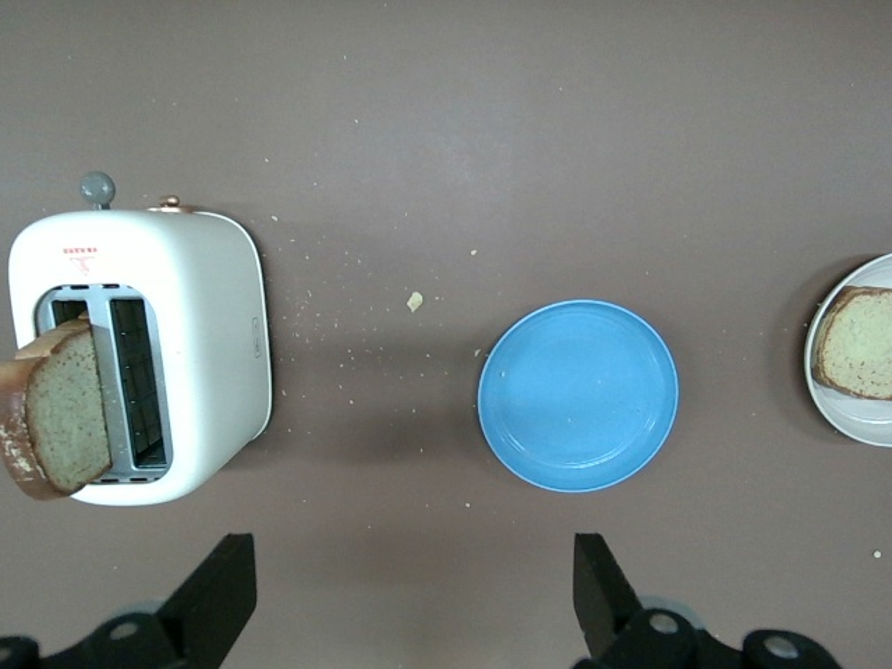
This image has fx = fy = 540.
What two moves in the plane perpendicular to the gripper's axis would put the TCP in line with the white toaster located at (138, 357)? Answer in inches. left by 9.1 in / up by 1.1 in
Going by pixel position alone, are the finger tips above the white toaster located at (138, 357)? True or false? false
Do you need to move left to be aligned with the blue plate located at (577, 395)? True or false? false
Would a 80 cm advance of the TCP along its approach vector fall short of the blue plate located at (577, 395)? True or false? false
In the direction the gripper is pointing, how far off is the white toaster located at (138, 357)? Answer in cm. 25.2 cm
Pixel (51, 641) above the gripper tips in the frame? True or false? false
